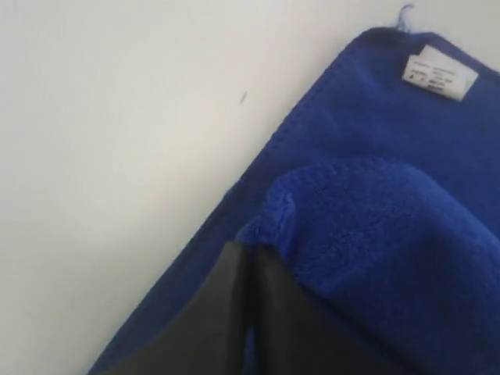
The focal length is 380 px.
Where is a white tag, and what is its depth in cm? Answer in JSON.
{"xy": [437, 72], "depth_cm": 18.3}
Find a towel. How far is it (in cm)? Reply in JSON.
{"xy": [375, 226], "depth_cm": 15.9}
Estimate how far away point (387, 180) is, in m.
0.160
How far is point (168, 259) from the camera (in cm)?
17.7
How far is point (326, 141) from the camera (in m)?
0.184
